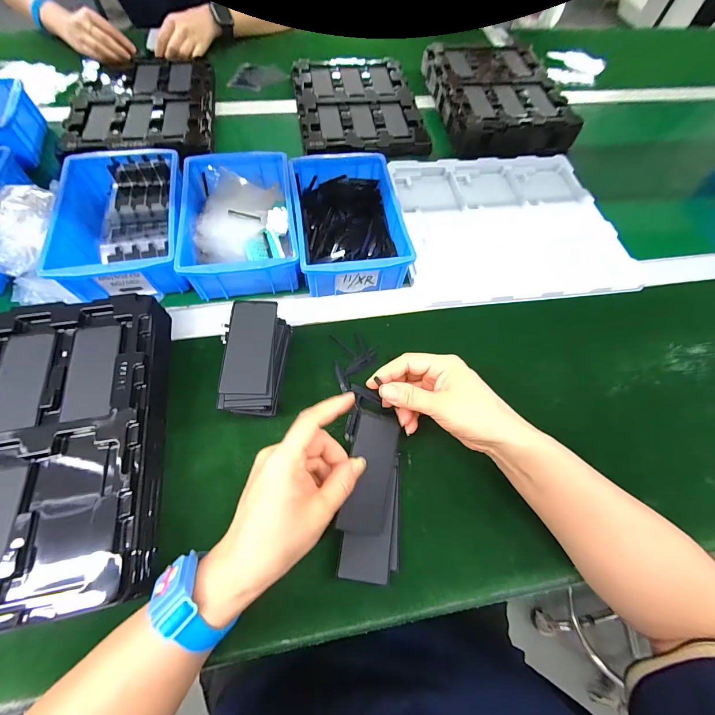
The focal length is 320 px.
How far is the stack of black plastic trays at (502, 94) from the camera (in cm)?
60.9
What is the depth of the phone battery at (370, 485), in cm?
28.1
